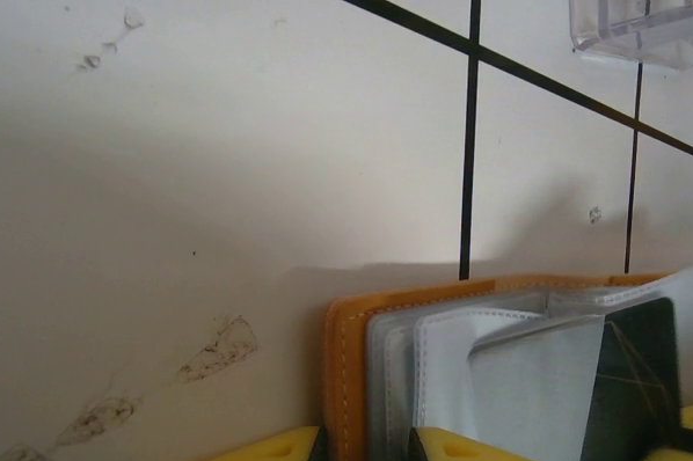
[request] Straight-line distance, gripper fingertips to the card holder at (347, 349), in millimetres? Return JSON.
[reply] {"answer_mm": 22}
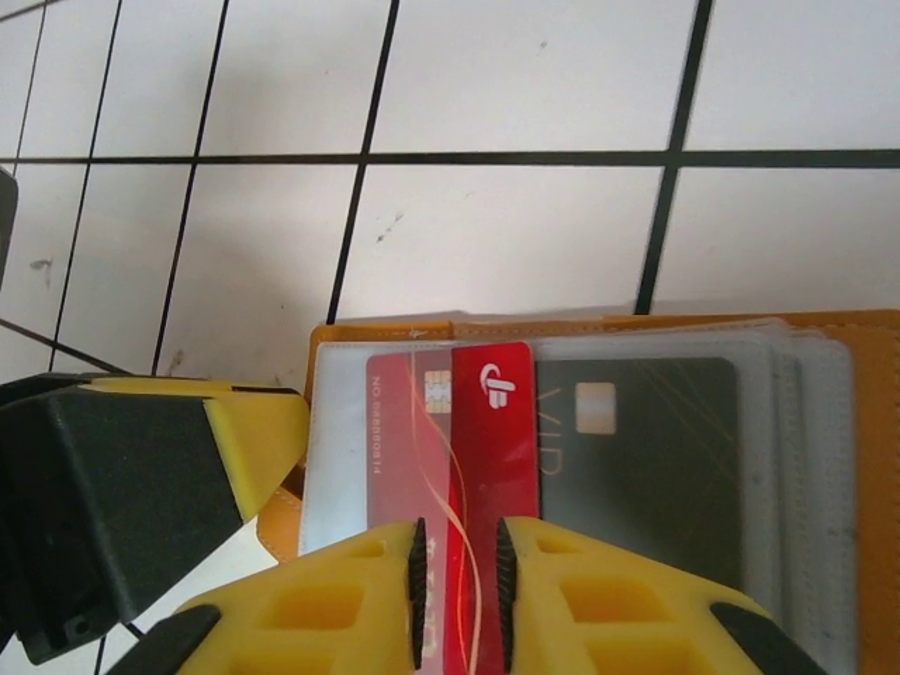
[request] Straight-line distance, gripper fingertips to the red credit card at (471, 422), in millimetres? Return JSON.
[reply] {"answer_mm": 46}
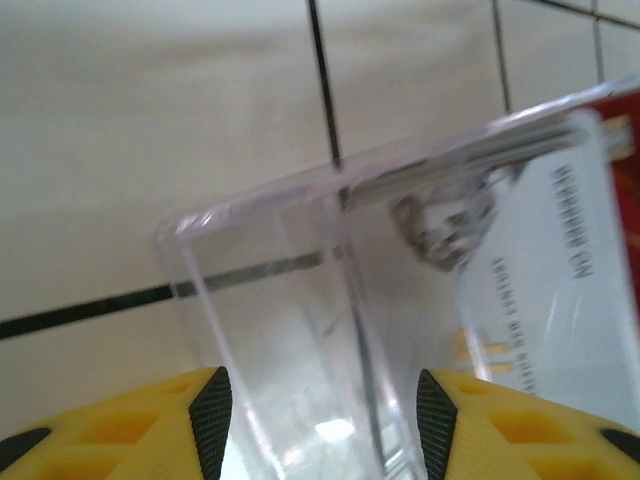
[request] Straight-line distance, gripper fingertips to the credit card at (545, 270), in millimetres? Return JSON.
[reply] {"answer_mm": 59}
